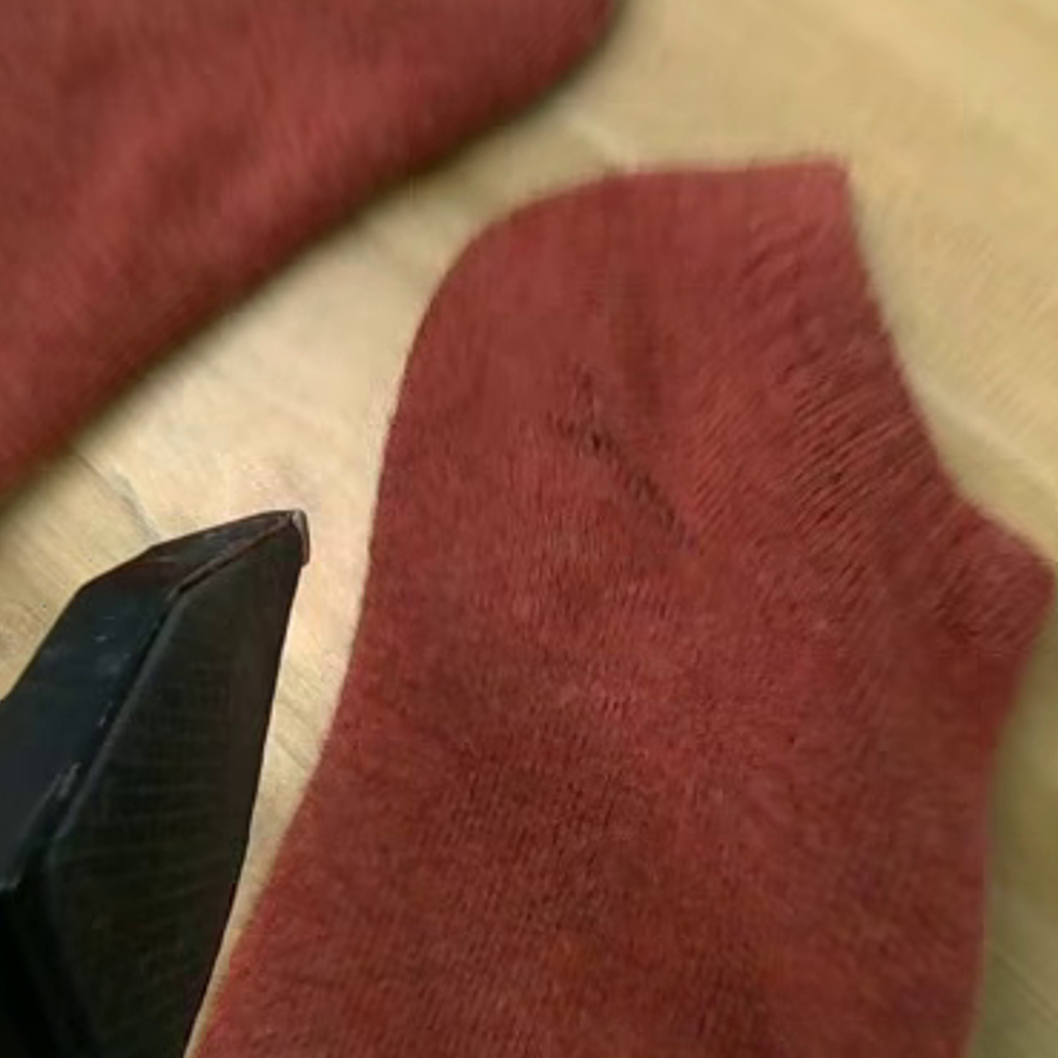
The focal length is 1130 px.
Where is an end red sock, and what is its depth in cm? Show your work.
Location: (623, 680)
Edges: (363, 610), (1002, 730)
Span in pixels = √((1002 - 363)² + (730 - 610)²) = 650 px
True span ≈ 7.4 cm
Distance from the camera = focal length · true span / span in pixels = 1130 · 7.4 / 650 = 12.9 cm
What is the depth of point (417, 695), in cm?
12.5
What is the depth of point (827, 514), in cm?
13.3
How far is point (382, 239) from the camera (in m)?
0.16
